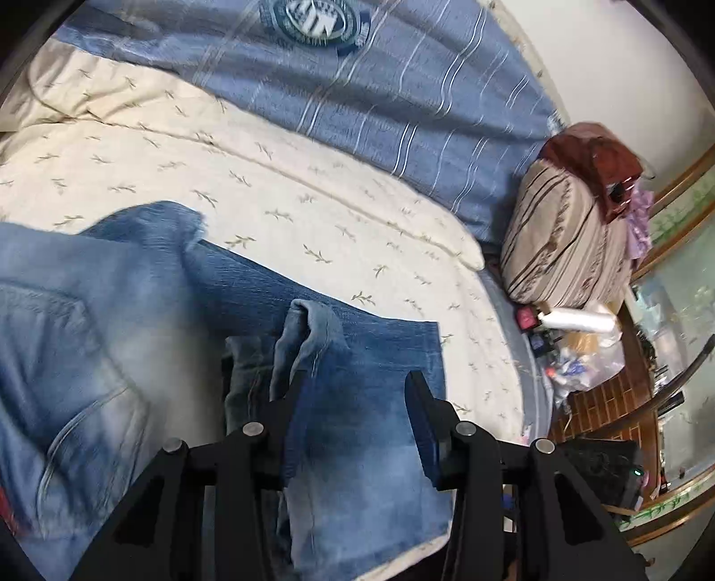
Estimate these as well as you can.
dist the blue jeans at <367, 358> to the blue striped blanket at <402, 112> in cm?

roughly 36 centimeters

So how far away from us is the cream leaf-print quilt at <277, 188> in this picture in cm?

roughly 24 centimeters

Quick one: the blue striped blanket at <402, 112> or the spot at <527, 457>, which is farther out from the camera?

the blue striped blanket at <402, 112>

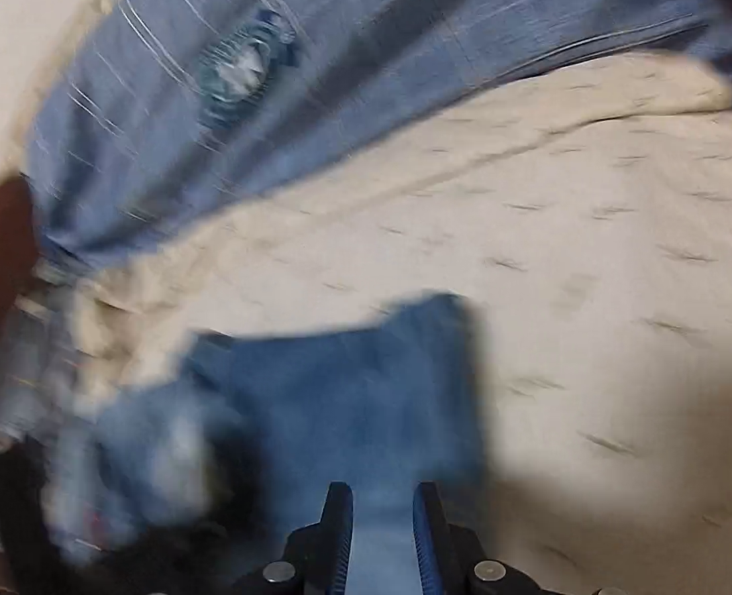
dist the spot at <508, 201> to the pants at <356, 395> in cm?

roughly 15 centimeters

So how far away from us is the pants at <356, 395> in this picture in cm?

roughly 19 centimeters

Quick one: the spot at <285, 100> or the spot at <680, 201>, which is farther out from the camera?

the spot at <285, 100>

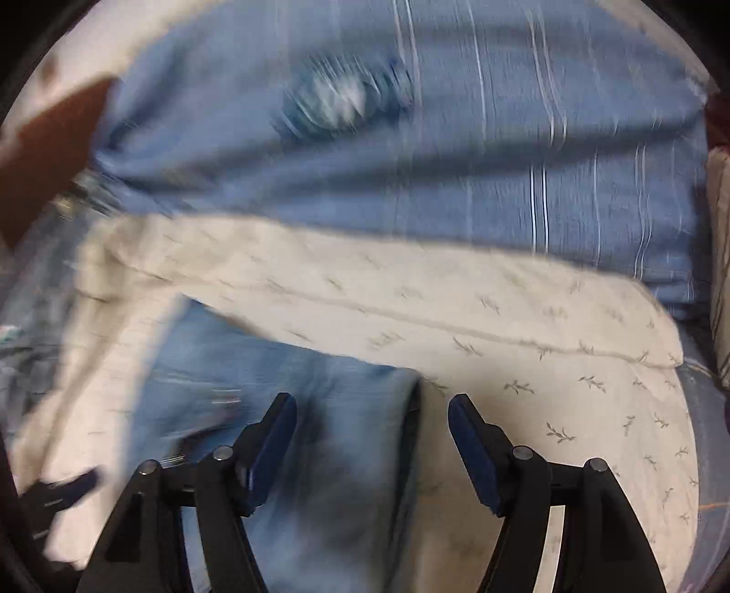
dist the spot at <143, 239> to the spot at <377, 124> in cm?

roughly 33 centimeters

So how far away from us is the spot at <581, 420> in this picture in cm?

roughly 16 centimeters

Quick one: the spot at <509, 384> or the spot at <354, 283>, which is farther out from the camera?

the spot at <354, 283>

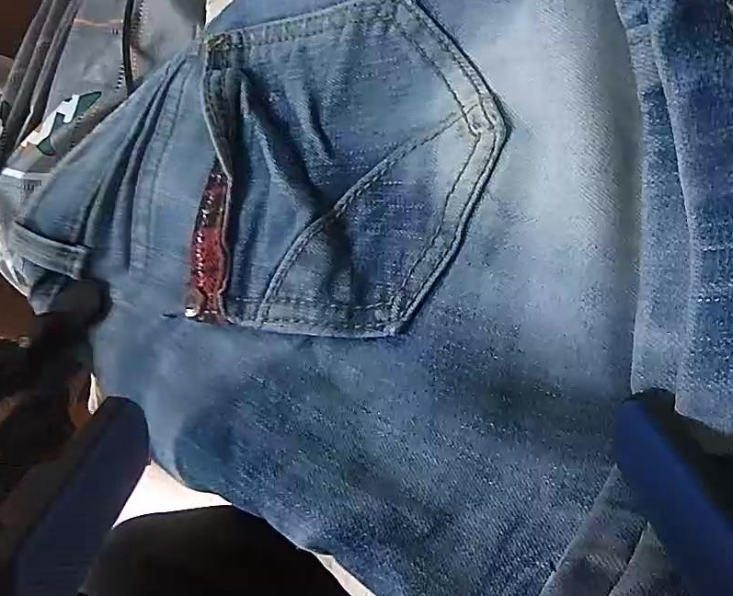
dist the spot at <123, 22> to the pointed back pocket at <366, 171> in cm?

roughly 38 centimeters

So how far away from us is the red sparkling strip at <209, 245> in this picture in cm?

roughly 19 centimeters

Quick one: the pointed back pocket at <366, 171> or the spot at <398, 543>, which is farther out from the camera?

the pointed back pocket at <366, 171>

